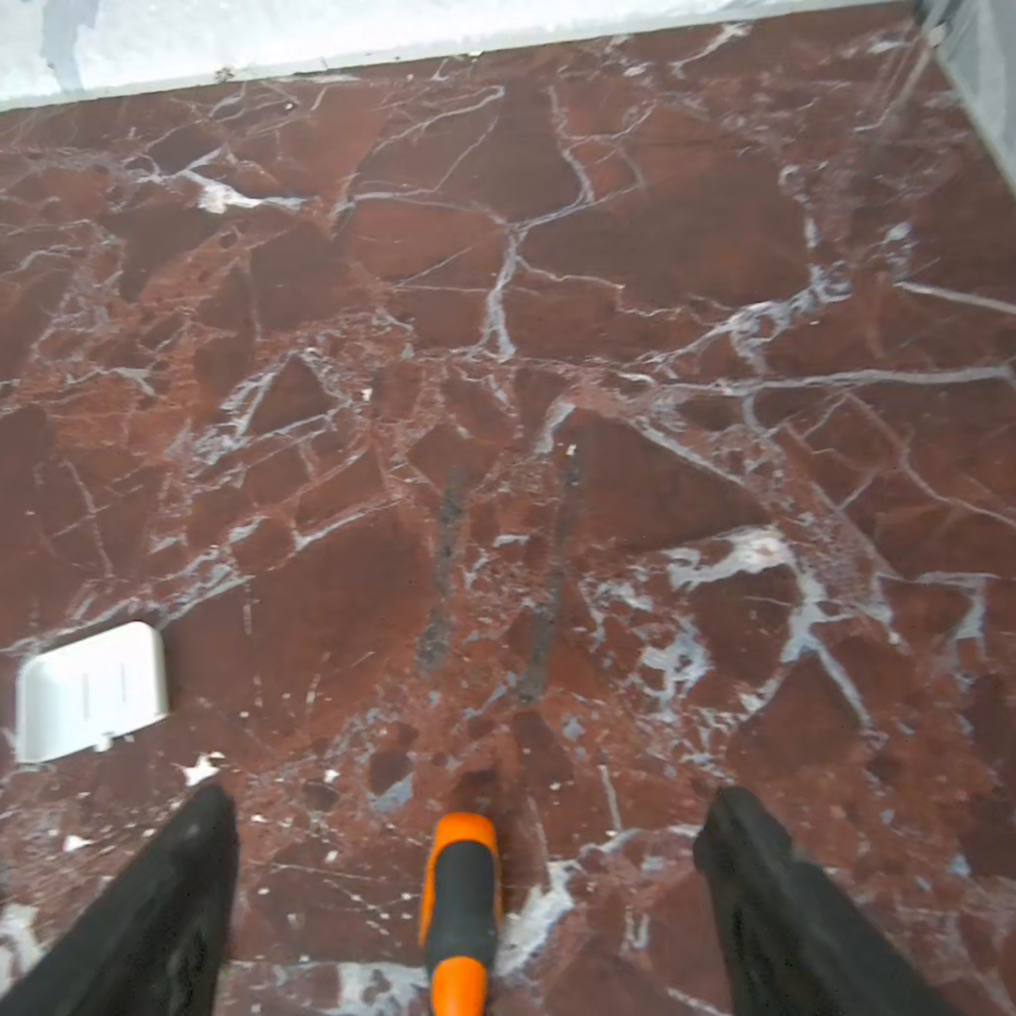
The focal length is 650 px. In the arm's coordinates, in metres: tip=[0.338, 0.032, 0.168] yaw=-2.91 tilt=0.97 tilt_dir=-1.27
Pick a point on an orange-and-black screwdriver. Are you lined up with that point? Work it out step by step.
Orange-and-black screwdriver: pixel (461, 890)
Spot straight below the gripper: (505, 819)
Gap right in the picture: about -0.014 m
Gap up in the picture: about -0.018 m
Picture right, in the arm's axes = (cos(yaw), sin(yaw)) = (cos(-2.91), sin(-2.91)) = (-0.973, -0.230)
Picture up, in the arm's axes = (-sin(yaw), cos(yaw)) = (0.230, -0.973)
Move = gap right * picture right + gap up * picture up = -0.014 * (-0.973, -0.230) + (-0.018) * (0.230, -0.973) = (0.009, 0.021) m
Target = tip + move = (0.338, 0.032) + (0.009, 0.021) = (0.347, 0.053) m
Distance to move = sqrt(0.009^2 + 0.021^2) = 0.023 m
Lined up (within 0.02 m)? 0.023 >= 0.02, so no
